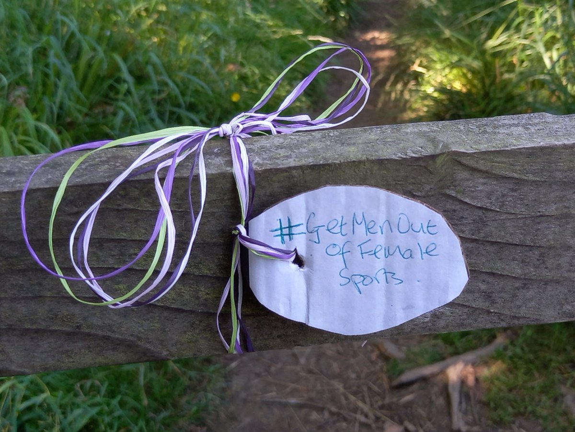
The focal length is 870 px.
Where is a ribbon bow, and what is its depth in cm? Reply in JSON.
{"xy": [170, 158], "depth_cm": 45.6}
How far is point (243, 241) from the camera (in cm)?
44.8
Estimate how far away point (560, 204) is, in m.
0.466
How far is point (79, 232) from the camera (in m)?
0.451
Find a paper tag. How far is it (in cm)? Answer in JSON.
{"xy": [356, 258], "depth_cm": 46.0}
